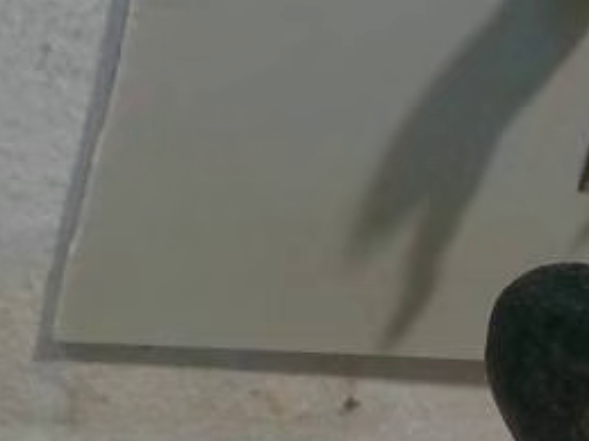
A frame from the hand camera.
3D distance between the spot at <317, 223> and the spot at <217, 173> ... 3 cm
the spot at <217, 173> camera distance ... 22 cm
the spot at <128, 85> camera range ... 21 cm
the spot at <565, 358> camera distance ... 10 cm
extra depth of the spot at <110, 212> over the spot at <517, 353> ... 11 cm
sensor-to-spot at <496, 105> distance ... 24 cm
depth reading for the spot at <317, 223> ... 24 cm
